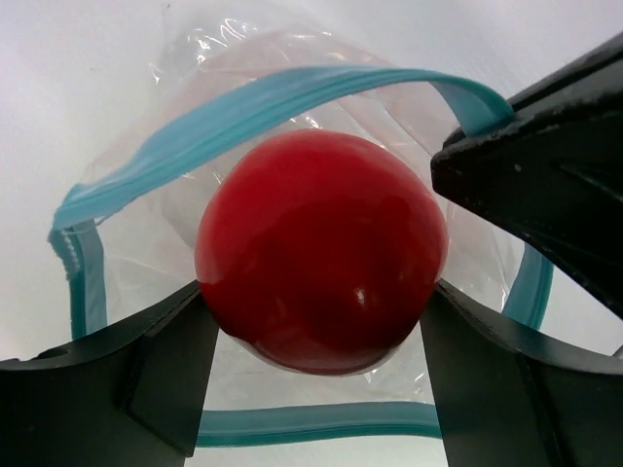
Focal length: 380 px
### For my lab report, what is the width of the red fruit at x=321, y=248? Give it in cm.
I'd say 6.8 centimetres.

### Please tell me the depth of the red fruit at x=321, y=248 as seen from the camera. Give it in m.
The red fruit at x=321, y=248 sits about 0.098 metres away.

